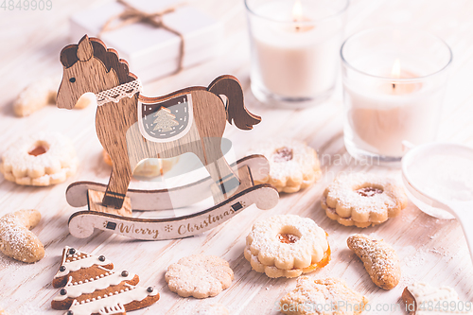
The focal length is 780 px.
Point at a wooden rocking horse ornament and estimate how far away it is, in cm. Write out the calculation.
Position in the image: (157, 139)
Edges: (61, 61), (271, 207)
Apparent size = √((271 − 61)² + (207 − 61)²) = 256 px
Real size ≈ 15.1 cm
Depth = focal length × real size / apparent size = 780 × 15.1 / 256 = 46.0 cm
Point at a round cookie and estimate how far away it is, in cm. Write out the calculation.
Position in the image: (362, 200)
Edges: (321, 201), (407, 199)
Apparent size = √((407 − 321)² + (201 − 199)²) = 86 px
Real size ≈ 5.4 cm
Depth = focal length × real size / apparent size = 780 × 5.4 / 86 = 49.0 cm
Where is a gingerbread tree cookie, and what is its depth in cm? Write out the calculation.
Position in the image: (97, 287)
Edges: (54, 276), (157, 300)
Apparent size = √((157 − 54)² + (300 − 276)²) = 106 px
Real size ≈ 6.0 cm
Depth = focal length × real size / apparent size = 780 × 6.0 / 106 = 44.2 cm
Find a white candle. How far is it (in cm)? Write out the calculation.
Position in the image: (392, 112)
Edges: (347, 125), (441, 99)
Apparent size = √((441 − 347)² + (125 − 99)²) = 98 px
Real size ≈ 6.5 cm
Depth = focal length × real size / apparent size = 780 × 6.5 / 98 = 51.7 cm
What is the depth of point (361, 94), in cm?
52.1
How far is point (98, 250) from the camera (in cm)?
47.7
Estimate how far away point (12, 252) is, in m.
0.47
